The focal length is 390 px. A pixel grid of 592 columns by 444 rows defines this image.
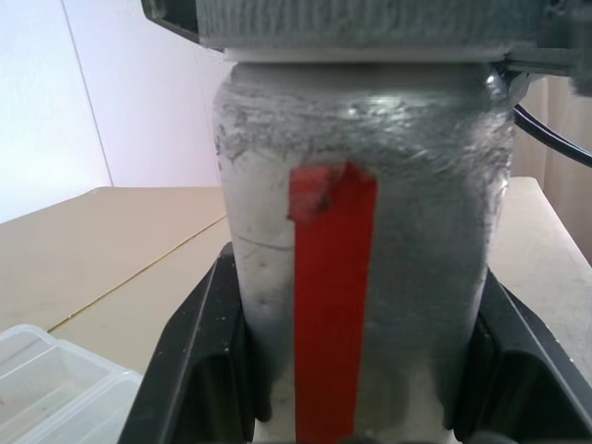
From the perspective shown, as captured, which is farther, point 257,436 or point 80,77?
point 80,77

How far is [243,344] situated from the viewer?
0.206 ft

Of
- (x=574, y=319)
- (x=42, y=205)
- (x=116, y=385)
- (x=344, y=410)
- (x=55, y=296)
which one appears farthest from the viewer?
(x=42, y=205)

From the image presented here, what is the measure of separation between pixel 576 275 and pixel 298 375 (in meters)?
0.308

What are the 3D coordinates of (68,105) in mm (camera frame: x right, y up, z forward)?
(-442, 227, 743)

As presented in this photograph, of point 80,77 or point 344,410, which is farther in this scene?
point 80,77

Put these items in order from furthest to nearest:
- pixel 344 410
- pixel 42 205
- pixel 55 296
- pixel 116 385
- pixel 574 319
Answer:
1. pixel 42 205
2. pixel 55 296
3. pixel 574 319
4. pixel 116 385
5. pixel 344 410

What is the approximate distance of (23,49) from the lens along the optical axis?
665 millimetres

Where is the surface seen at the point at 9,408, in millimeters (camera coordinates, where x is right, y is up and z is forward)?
(-156, -102, 209)

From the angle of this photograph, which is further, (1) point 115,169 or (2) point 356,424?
(1) point 115,169

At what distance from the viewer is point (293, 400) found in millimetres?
64

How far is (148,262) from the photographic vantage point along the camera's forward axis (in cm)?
41.2

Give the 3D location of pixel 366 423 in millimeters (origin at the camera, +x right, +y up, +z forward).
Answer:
(12, -34, 64)

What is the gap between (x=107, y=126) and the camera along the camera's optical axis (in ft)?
2.703

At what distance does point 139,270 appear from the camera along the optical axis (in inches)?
15.53

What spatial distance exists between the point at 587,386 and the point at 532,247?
0.331 meters

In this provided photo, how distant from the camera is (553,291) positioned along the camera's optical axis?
268 millimetres

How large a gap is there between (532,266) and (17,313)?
1.436 ft

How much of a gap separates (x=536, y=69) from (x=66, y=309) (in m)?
0.370

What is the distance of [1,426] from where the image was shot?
202mm

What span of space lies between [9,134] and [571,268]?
0.804 m

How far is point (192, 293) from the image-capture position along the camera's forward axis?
0.070 meters

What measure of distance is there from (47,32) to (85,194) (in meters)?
0.306
